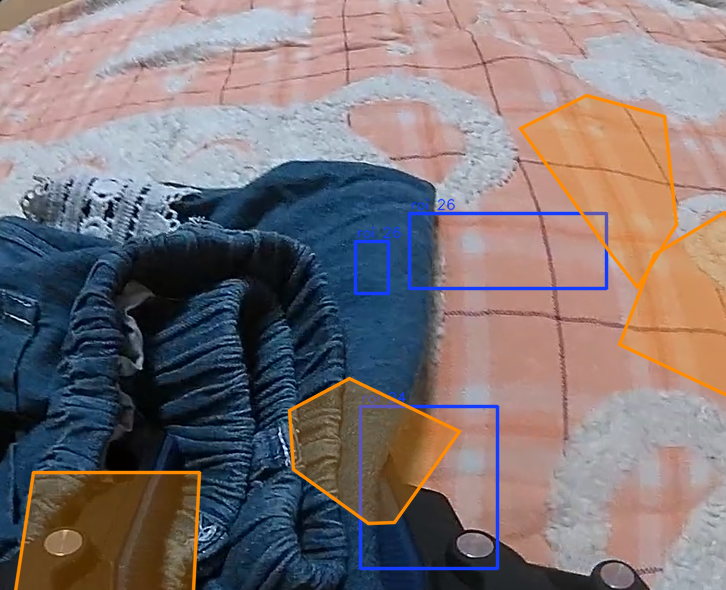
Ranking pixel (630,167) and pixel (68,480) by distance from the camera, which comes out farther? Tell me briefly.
From the camera's viewpoint, the farther of pixel (630,167) and pixel (68,480) is pixel (630,167).
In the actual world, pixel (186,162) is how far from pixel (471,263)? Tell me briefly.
Pixel (186,162) and pixel (471,263) sit about 14.9 cm from each other.
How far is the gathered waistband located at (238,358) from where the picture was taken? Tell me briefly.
In this image, the depth of the gathered waistband located at (238,358) is roughly 11.0 cm.
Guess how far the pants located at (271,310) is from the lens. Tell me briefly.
In camera coordinates, the pants located at (271,310) has a depth of 12.3 cm.
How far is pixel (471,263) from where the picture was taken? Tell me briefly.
From the viewpoint of this photo, pixel (471,263) is 17.6 cm away.
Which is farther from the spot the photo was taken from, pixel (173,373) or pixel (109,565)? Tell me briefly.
Of pixel (173,373) and pixel (109,565), the one with the larger depth is pixel (173,373).
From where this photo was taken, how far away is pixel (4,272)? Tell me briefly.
The estimated depth of pixel (4,272) from the camera is 12.6 cm.
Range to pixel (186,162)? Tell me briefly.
The range from the camera to pixel (186,162) is 23.3 cm.
